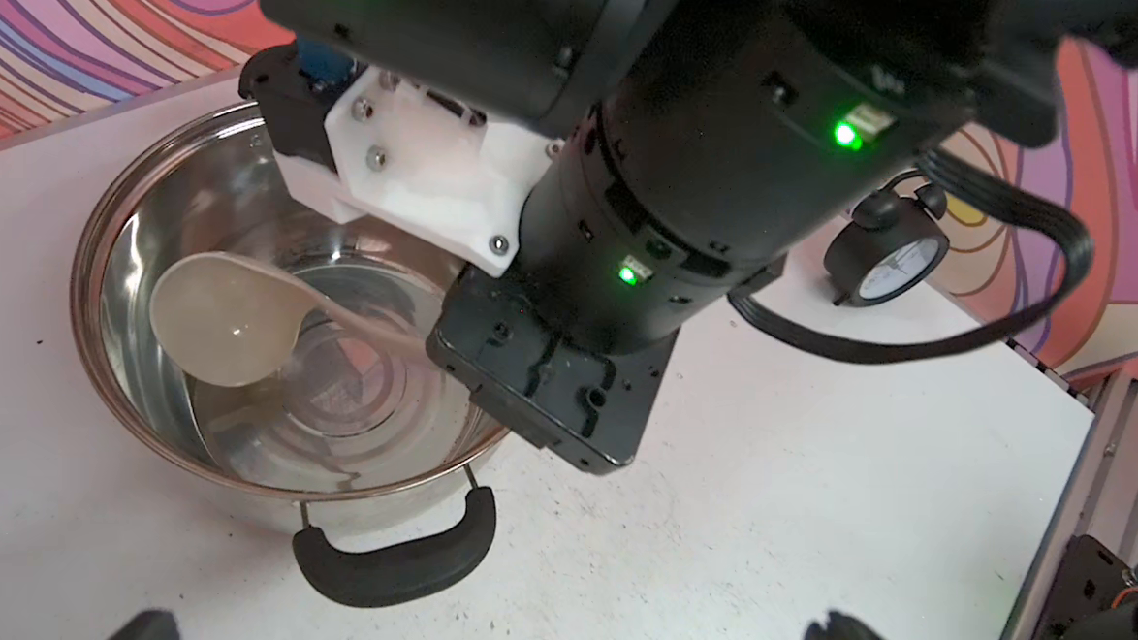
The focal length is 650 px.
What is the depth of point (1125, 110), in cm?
51.2
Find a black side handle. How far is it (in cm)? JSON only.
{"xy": [392, 575], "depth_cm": 25.7}
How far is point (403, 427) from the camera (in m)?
0.43
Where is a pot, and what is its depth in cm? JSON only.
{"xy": [340, 446], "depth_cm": 41.1}
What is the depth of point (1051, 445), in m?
0.52
